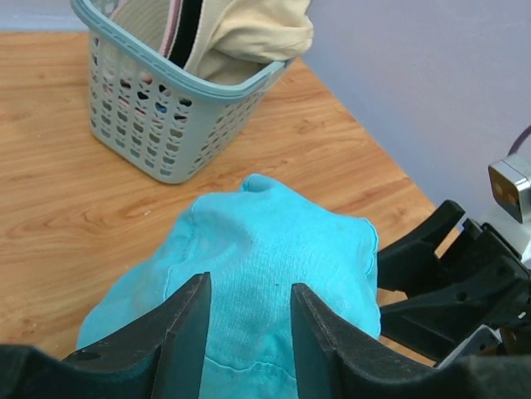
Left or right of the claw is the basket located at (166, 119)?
Left
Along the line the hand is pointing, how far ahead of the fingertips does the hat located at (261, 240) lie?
41 millimetres
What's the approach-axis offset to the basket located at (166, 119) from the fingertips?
278 millimetres
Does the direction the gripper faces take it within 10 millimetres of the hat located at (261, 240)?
No
